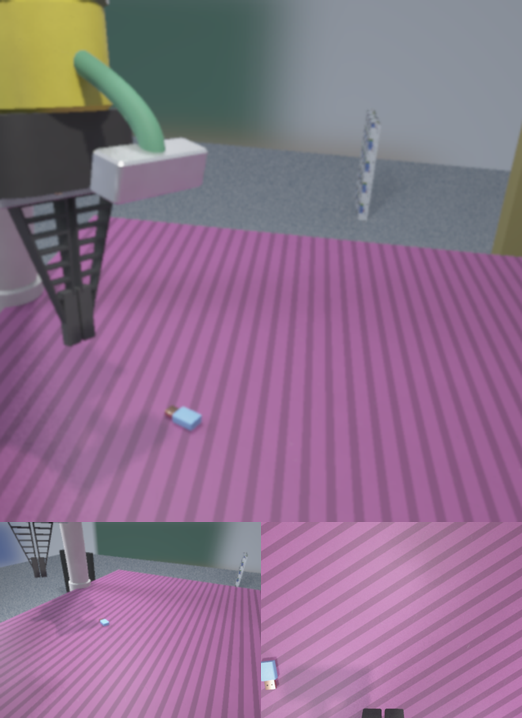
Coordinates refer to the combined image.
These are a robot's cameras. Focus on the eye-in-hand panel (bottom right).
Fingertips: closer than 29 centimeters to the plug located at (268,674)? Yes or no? yes
